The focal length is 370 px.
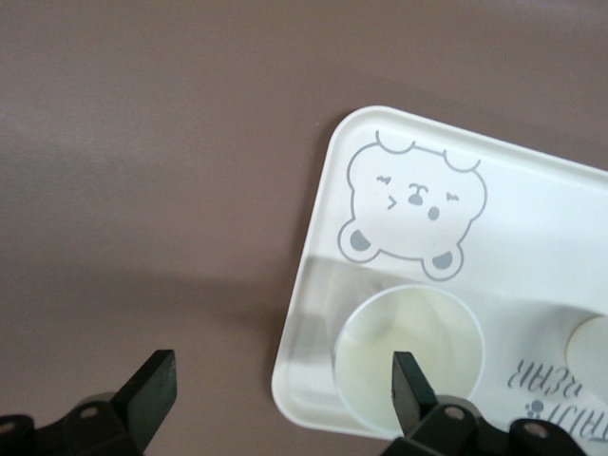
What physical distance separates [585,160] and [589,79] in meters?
0.057

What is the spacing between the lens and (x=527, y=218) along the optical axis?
266 millimetres

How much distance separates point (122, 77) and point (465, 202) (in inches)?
9.48

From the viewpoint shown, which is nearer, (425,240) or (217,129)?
(217,129)

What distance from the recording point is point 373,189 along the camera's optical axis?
0.250 m

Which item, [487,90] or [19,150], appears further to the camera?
[487,90]

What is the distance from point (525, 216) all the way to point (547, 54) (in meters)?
0.114

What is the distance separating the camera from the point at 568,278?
274 millimetres

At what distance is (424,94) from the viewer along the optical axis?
25.0 centimetres

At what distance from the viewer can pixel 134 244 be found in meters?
0.238

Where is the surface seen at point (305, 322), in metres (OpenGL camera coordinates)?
(-0.001, -0.062, -0.252)

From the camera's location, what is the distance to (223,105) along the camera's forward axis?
23.6 centimetres

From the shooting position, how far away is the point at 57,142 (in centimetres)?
22.7

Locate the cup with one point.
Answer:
(408, 346)

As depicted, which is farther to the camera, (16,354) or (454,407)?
(16,354)

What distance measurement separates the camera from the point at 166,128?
0.765 ft

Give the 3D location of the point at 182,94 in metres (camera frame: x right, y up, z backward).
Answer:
(-0.079, 0.087, -0.232)

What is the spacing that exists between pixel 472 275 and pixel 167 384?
0.215 metres
